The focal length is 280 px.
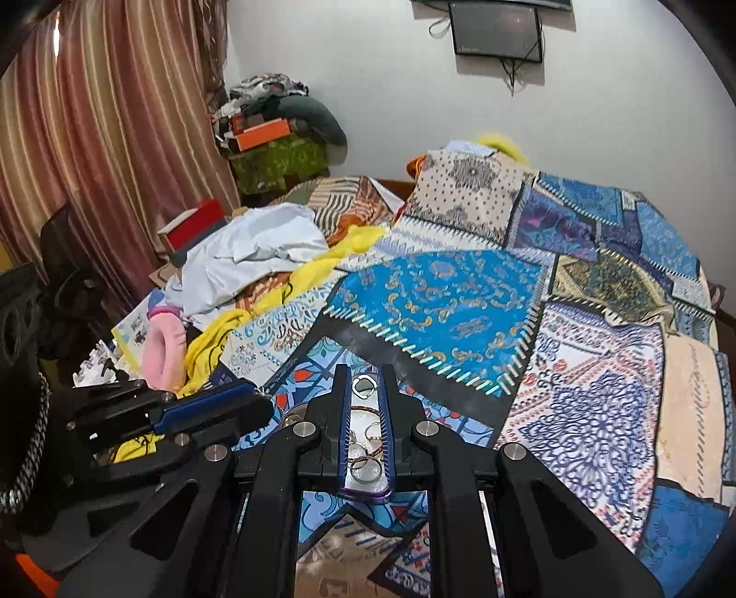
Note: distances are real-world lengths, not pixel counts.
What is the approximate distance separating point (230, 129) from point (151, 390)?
1685 mm

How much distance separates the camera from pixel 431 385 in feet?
0.79

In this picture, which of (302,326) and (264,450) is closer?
(264,450)

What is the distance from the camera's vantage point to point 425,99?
1107 millimetres

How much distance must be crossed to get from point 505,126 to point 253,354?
1.38 m

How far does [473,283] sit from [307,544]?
0.32 m

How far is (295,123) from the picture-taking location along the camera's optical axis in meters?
1.26

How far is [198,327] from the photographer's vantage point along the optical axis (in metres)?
0.56

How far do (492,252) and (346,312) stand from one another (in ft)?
0.79

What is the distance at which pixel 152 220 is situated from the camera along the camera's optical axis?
1.26 metres

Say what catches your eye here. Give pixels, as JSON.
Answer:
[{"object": "clear tray", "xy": [368, 493]}]

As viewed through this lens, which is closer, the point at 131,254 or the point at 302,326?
the point at 302,326

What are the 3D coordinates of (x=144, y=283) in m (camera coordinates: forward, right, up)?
(1.275, -1.216, 0.120)

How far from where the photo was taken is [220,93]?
137.7 cm

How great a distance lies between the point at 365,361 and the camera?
263mm

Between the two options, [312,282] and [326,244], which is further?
[326,244]

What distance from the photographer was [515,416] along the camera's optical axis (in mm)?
201

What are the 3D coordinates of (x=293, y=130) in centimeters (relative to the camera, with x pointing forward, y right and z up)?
(127.6, -34.6, 92.1)
